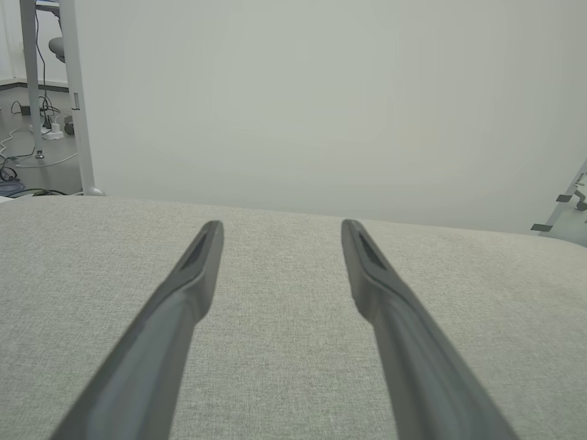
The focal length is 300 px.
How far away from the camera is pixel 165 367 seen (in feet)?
0.203

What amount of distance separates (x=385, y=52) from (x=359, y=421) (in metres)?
0.612

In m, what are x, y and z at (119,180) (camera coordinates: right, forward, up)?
(-0.409, 0.666, 0.093)

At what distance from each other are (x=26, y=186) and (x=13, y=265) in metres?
1.149

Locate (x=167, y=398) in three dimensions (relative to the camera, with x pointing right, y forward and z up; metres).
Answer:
(-0.027, 0.062, -0.038)

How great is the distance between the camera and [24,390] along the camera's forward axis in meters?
0.183

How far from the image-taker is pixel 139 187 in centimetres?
68.0

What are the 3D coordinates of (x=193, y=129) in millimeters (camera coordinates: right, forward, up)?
(-216, 622, 196)

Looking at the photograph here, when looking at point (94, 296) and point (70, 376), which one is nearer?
point (70, 376)

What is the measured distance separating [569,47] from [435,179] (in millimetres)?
365

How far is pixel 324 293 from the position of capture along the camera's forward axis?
31.7 centimetres

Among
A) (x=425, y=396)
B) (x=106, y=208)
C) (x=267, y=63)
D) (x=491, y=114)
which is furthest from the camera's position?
(x=491, y=114)

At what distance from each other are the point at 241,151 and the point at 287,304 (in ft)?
1.470

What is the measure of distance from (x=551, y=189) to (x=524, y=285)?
0.551 m

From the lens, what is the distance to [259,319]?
0.273m

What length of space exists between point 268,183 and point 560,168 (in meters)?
0.724

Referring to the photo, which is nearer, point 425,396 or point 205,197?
point 425,396

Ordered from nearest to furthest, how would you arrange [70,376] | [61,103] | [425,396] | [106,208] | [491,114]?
[425,396] → [70,376] → [106,208] → [491,114] → [61,103]

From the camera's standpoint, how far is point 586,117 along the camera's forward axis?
699 mm

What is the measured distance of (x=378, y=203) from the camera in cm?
76.5

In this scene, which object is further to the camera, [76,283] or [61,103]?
[61,103]

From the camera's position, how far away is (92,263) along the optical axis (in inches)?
11.56

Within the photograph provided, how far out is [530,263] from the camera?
0.480 metres
